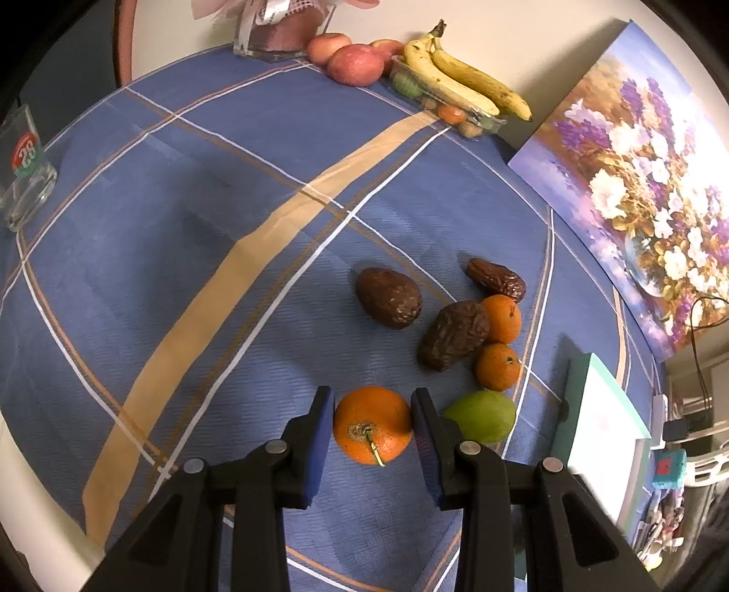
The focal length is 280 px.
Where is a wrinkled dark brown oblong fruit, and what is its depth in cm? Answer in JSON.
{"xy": [451, 337], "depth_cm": 17.6}
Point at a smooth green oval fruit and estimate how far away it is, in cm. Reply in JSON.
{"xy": [483, 417], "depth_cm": 15.6}
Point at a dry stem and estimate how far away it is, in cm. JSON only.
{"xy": [373, 446], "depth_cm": 10.3}
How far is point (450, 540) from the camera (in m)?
0.148
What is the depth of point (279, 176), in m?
0.197
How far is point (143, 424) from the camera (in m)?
0.114
